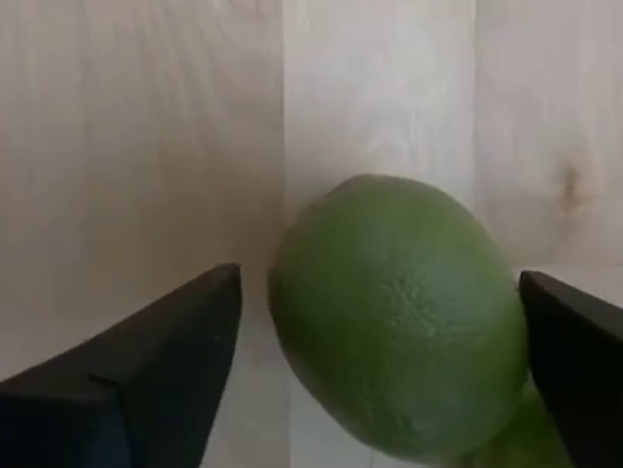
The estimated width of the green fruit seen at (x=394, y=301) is 4.4 centimetres.
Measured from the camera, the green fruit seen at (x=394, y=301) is 8.3 centimetres away.
